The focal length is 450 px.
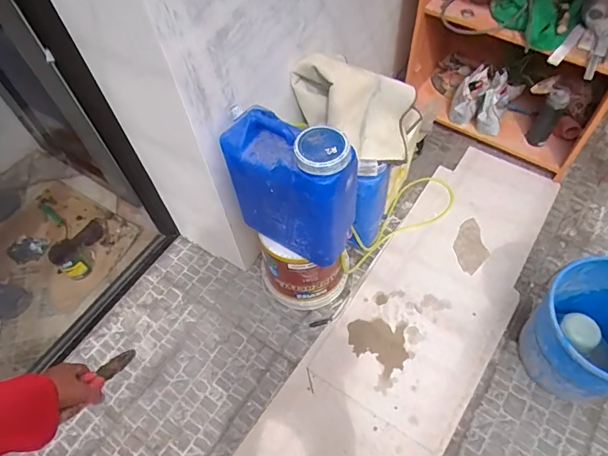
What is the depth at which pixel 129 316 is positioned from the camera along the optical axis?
1.623 meters

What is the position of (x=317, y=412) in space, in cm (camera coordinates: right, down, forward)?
(4.2, 57.9, 139.9)

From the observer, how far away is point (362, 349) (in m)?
1.485

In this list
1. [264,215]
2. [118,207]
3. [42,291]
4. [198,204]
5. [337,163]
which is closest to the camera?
[337,163]

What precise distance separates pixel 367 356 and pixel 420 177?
849 millimetres

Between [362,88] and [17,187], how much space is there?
63.21 inches

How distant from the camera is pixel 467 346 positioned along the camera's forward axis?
1482mm

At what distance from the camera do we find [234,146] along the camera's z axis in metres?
1.061

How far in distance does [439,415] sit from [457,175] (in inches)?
37.85

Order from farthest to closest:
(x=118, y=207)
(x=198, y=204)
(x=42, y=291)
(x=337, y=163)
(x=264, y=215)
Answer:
(x=118, y=207) > (x=42, y=291) > (x=198, y=204) > (x=264, y=215) > (x=337, y=163)

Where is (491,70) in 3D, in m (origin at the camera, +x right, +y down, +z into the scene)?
(0.773, -0.651, 1.847)

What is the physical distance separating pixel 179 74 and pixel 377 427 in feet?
3.689

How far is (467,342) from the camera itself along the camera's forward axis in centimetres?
148.9

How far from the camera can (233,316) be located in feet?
5.202

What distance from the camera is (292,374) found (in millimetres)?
1463

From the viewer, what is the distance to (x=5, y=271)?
1.814m

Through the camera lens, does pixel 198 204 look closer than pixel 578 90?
Yes

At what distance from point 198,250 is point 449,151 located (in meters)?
1.203

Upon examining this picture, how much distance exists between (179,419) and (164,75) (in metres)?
1.047

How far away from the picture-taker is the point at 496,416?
1.360 meters

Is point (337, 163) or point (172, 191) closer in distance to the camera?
point (337, 163)

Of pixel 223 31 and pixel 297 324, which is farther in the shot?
pixel 297 324

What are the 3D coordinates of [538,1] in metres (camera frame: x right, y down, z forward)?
(0.729, -0.703, 1.394)
